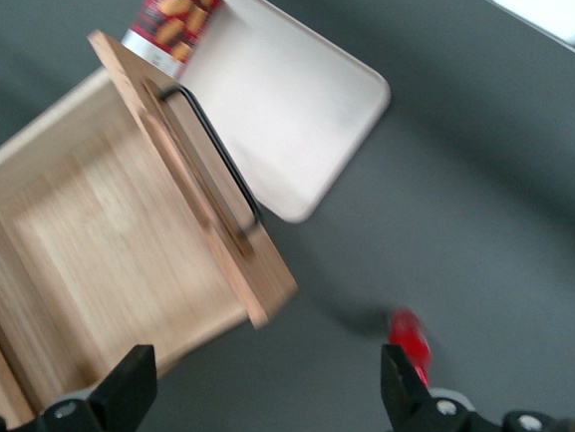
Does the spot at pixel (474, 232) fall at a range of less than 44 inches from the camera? yes
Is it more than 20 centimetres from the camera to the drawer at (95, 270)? yes
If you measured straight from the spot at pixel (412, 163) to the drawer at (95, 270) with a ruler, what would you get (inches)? Close to 18.2 inches.
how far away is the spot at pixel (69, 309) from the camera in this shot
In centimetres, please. Around 43.0 centimetres.
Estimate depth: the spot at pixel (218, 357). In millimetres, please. Approximately 686 millimetres.
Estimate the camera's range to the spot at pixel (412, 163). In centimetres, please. It's about 59.3 centimetres away.
